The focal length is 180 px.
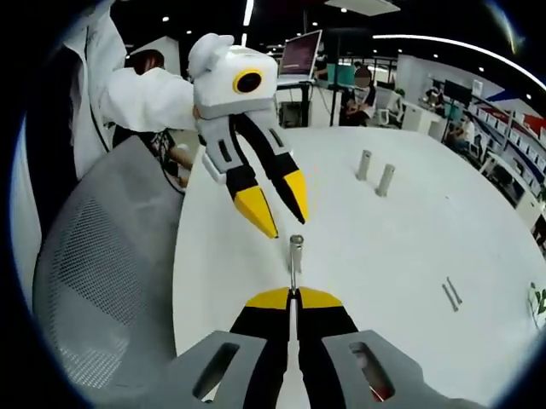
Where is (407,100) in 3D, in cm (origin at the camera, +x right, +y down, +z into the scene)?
(359.5, -318.4, 365.7)

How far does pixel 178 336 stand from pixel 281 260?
6.51 inches

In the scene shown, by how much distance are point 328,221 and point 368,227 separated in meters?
0.065

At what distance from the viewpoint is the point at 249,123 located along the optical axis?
16.8 cm

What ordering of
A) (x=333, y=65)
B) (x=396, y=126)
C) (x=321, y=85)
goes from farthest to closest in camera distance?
(x=396, y=126) > (x=321, y=85) > (x=333, y=65)

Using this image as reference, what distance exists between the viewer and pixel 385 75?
3.773m

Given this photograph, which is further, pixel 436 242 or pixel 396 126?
pixel 396 126

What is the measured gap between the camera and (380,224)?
0.267m

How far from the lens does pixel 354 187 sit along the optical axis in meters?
0.342

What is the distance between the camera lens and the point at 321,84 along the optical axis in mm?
1796

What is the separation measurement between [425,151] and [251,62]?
75.2cm

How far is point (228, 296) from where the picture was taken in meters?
0.186

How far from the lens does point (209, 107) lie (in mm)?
130

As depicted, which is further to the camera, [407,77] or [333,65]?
[407,77]

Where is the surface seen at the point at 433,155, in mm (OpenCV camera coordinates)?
(607, -217, 525)

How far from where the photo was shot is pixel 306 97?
795 mm

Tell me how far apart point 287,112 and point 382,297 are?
2.594 m

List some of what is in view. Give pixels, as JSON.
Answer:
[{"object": "mesh chair", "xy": [95, 298]}]
